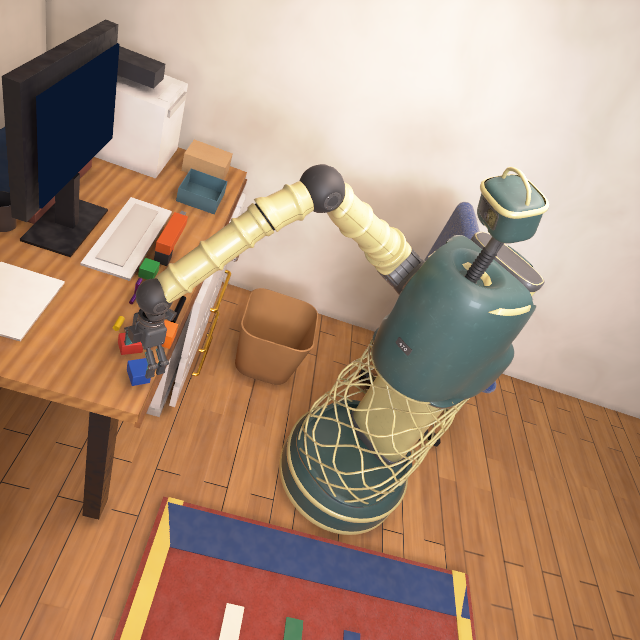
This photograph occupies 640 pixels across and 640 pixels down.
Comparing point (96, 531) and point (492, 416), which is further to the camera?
point (492, 416)

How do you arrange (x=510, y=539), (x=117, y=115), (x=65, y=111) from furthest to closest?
(x=510, y=539)
(x=117, y=115)
(x=65, y=111)

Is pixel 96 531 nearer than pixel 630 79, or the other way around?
pixel 96 531

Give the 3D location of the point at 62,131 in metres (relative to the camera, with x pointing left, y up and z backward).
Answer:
(0.703, 0.515, -1.401)

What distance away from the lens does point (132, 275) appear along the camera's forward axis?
1.69 m

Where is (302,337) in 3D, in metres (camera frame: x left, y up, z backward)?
(0.092, -0.092, -2.698)

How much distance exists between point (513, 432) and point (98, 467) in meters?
2.26

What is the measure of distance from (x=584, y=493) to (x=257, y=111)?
8.561ft

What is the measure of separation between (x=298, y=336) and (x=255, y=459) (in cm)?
72.3

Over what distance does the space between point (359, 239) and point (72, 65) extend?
90.6cm

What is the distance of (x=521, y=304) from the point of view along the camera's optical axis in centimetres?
147.3

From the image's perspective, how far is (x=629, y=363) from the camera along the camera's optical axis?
3.14 metres

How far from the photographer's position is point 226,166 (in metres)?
2.24

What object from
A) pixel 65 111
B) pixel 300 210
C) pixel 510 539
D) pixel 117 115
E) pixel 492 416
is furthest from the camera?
pixel 492 416

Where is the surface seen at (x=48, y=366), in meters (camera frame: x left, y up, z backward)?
(0.720, -0.123, -1.360)

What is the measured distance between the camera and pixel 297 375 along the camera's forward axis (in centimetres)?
270.1

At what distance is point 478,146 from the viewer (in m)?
2.35

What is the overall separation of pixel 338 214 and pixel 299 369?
5.080 feet

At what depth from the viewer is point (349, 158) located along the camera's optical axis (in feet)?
8.03

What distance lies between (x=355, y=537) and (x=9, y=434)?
1.45m

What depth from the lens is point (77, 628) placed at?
64.31 inches

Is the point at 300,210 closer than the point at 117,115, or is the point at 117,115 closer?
the point at 300,210

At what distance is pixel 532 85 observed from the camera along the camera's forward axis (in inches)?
85.14
